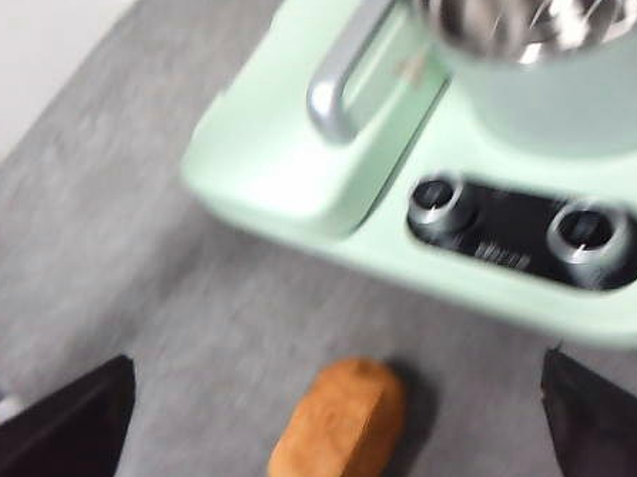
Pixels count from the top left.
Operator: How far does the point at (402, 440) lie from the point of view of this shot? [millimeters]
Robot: It's about 371 mm away.
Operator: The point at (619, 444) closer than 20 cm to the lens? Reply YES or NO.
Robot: YES
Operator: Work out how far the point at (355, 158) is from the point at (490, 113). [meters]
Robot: I get 0.082 m.
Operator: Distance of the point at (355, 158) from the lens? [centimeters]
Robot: I'd estimate 38.1 cm.
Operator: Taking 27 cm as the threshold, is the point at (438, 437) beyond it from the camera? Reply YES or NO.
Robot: YES
